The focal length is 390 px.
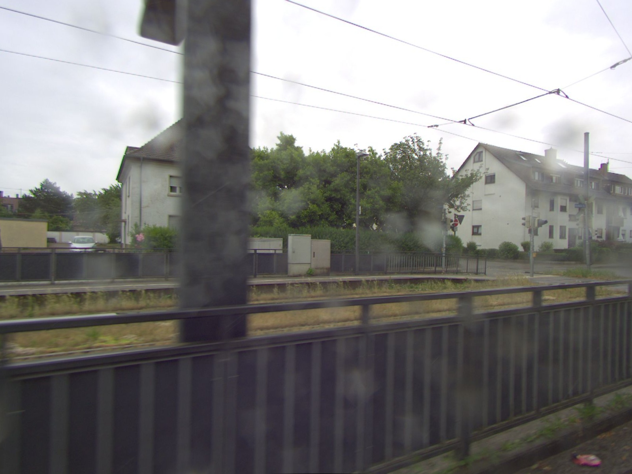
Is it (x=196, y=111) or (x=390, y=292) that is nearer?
(x=196, y=111)

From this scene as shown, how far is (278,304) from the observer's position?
345 inches

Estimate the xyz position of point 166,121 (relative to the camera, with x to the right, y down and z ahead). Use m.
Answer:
(-0.58, -0.43, 1.52)

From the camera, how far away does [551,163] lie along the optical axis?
149 ft

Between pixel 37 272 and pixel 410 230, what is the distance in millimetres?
19941

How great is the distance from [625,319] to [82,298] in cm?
942

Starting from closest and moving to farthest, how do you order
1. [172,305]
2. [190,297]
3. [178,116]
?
[178,116]
[172,305]
[190,297]

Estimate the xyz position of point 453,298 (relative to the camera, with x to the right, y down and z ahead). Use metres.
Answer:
(3.45, 1.49, 9.70)

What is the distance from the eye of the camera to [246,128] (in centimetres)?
169

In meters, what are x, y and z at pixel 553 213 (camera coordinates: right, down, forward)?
(24.90, -2.37, 40.45)

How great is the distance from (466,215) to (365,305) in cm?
4046

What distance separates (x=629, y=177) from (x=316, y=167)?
56.9 m

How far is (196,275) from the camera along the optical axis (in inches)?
471

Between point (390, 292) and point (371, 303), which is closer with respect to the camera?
point (371, 303)

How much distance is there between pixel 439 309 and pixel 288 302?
3369 mm

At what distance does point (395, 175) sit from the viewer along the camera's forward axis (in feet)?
82.0

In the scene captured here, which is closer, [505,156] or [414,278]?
[414,278]

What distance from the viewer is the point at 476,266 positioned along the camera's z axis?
18953 mm

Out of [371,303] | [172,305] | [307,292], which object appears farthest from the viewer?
[307,292]

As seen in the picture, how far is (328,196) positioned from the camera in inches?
945

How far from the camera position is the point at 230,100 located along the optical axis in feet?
5.27

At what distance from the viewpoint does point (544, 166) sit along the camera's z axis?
135ft

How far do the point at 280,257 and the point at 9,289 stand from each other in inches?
296
